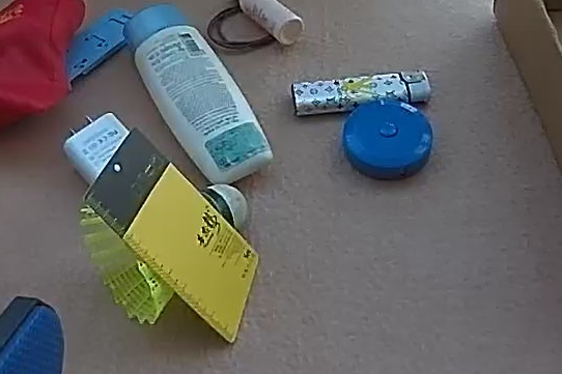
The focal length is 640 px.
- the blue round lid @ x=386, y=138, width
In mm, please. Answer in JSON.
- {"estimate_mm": 49}
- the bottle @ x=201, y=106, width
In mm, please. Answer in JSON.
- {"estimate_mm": 45}
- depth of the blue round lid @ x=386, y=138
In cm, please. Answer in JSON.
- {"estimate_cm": 34.5}
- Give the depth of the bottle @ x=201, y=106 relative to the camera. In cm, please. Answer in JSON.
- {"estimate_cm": 34.7}
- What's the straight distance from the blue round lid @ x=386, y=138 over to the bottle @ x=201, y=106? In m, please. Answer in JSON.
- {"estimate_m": 0.102}
